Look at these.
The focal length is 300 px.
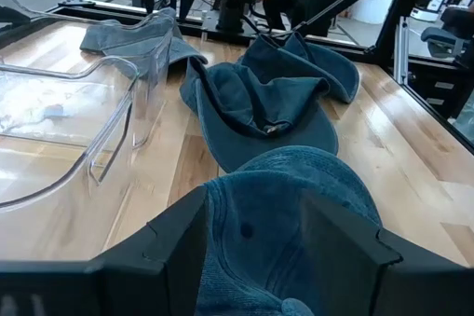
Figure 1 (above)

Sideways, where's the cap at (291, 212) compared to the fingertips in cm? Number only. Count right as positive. +2.9
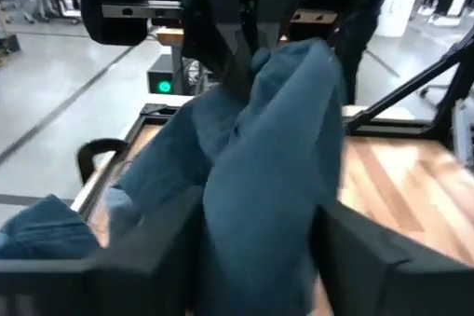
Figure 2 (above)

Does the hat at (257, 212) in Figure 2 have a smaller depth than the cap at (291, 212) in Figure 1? Yes.
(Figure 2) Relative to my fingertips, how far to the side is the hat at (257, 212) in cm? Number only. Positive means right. -0.3
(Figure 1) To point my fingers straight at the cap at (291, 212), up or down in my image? down
